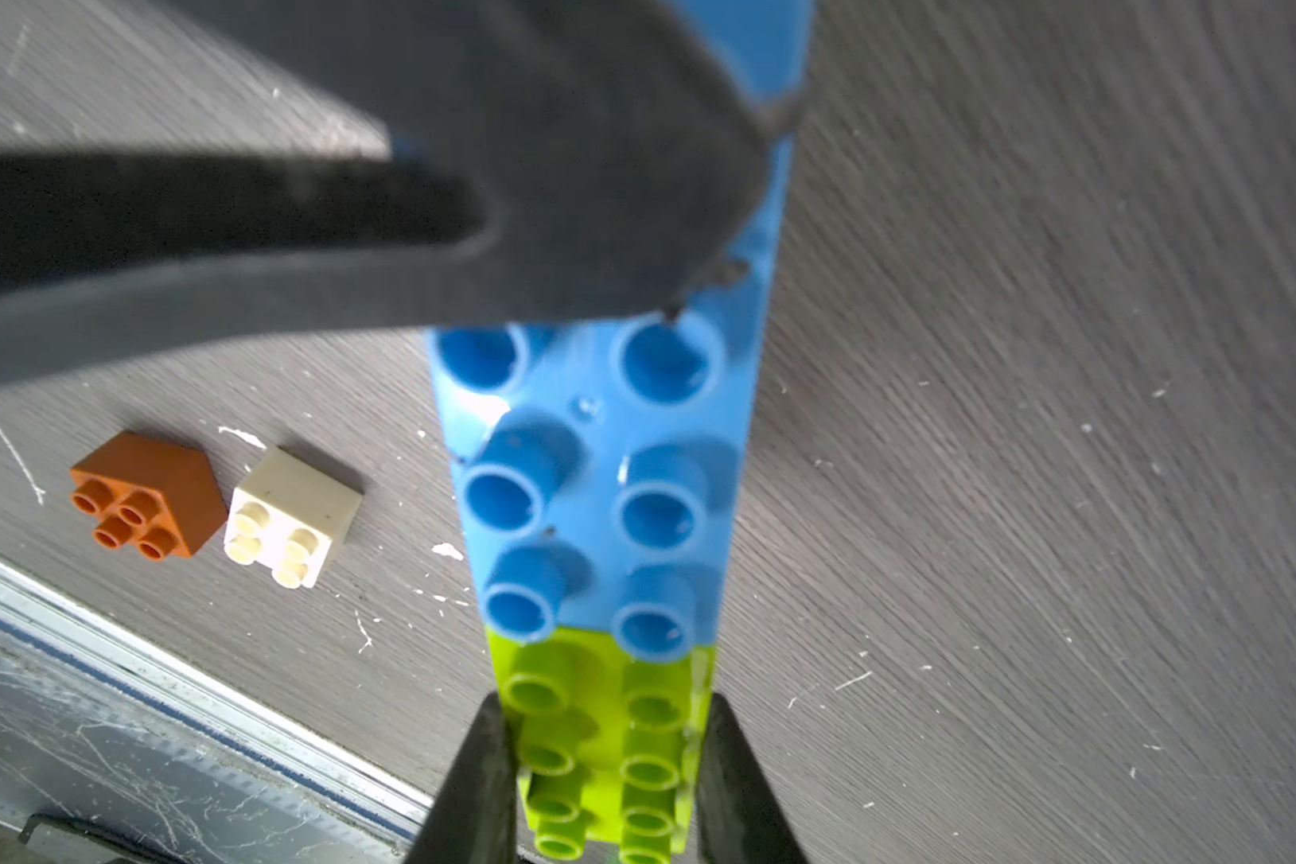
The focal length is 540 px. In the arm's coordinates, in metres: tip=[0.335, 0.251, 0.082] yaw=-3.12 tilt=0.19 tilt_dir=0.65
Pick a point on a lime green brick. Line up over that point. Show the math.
Lime green brick: pixel (606, 729)
Spot straight below the gripper: (661, 724)
Offset right in the picture ≈ -0.009 m
Offset up in the picture ≈ 0.011 m
Picture right, in the arm's axes = (cos(yaw), sin(yaw)) = (cos(-3.12), sin(-3.12)) = (-1.000, -0.022)
Picture up, in the arm's axes = (-sin(yaw), cos(yaw)) = (0.022, -1.000)
Move = offset right × picture right + offset up × picture up = -0.009 × (-1.000, -0.022) + 0.011 × (0.022, -1.000) = (0.009, -0.011) m
New position = tip + move = (0.335, 0.251) + (0.009, -0.011) = (0.344, 0.240) m
Distance to move = √(0.009² + (-0.011)²) = 0.014 m
Already lined up (within 0.02 m)? 0.014 < 0.02, so yes
